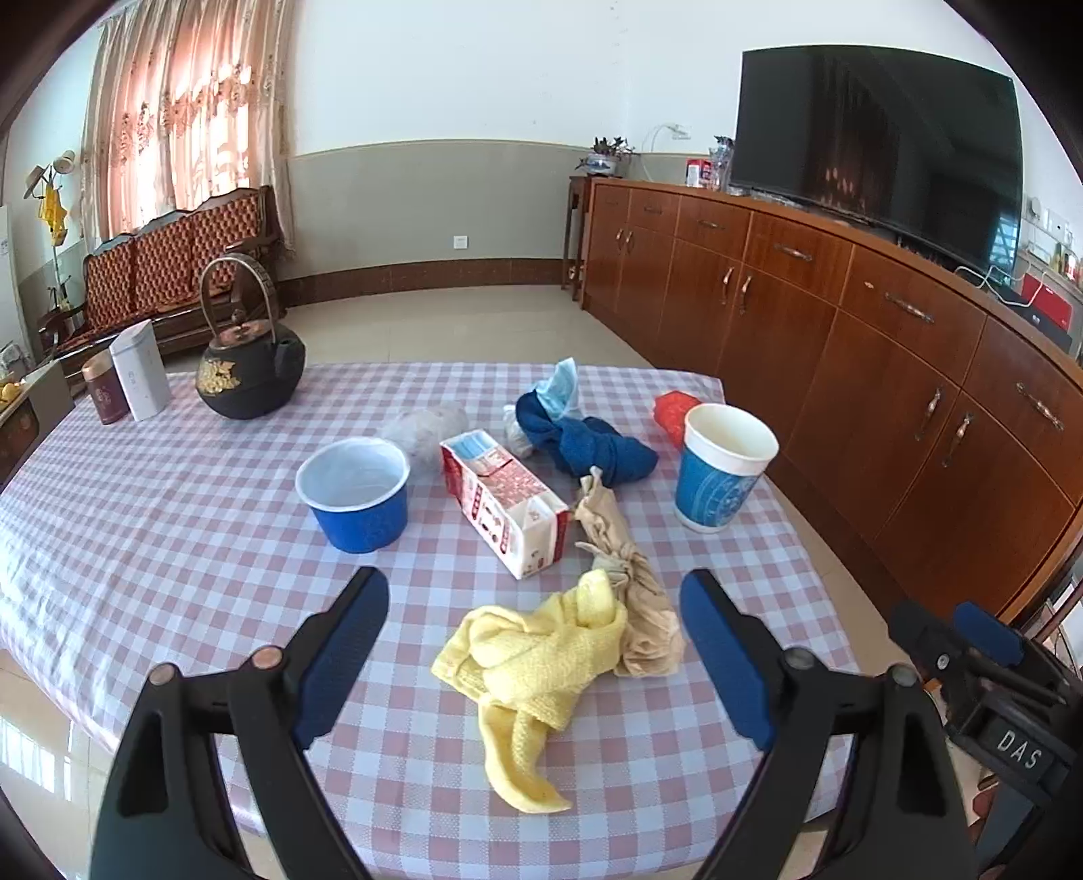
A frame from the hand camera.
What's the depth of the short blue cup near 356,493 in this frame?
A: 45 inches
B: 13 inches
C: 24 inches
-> B
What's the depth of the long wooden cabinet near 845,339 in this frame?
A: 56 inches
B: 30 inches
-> B
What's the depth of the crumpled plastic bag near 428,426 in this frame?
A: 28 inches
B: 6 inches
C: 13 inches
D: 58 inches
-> C
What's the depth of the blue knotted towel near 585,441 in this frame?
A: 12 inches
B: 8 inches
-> A
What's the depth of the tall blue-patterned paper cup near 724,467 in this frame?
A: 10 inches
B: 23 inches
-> A
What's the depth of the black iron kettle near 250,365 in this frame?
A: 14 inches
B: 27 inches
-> A
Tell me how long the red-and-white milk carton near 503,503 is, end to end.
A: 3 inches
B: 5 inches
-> B
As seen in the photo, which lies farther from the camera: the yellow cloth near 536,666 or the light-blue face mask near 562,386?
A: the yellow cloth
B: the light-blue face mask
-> B
